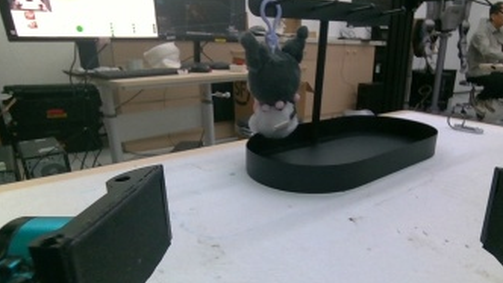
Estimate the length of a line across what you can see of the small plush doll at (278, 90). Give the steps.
True span ≈ 10.7 cm
Endpoints: (275, 47), (283, 137)
Apparent span = √((283 - 275)² + (137 - 47)²) = 90 px
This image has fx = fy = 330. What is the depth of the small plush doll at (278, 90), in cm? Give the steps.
Distance = focal length · true span / apparent span = 330 · 10.7 / 90 = 39.2 cm
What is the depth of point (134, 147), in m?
2.269
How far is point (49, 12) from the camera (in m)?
1.317
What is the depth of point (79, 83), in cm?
228.0
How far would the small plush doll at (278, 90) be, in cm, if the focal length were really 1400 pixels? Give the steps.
Distance = focal length · true span / apparent span = 1400 · 10.7 / 90 = 166.4 cm
